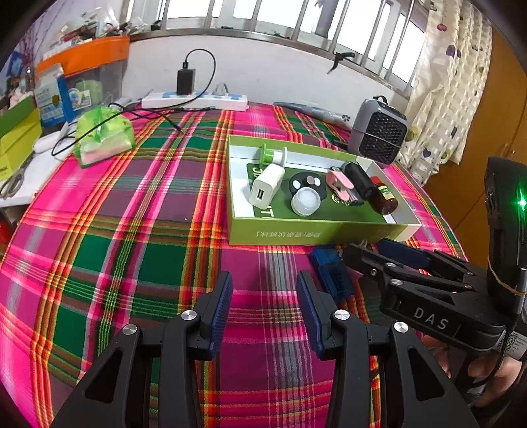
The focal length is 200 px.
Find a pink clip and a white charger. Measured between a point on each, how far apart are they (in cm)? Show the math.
Pink clip: at (335, 178), depth: about 25.2 cm
White charger: at (266, 184), depth: about 18.4 cm
Gap across the image: about 9.6 cm
Depth gap = 25.2 - 18.4 = 6.8 cm
Straight-line distance = sqrt(gap across the image^2 + depth gap^2) = sqrt(9.6^2 + 6.8^2) = 11.8 cm
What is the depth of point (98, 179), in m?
0.190
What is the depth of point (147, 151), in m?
0.243
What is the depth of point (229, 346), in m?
0.118
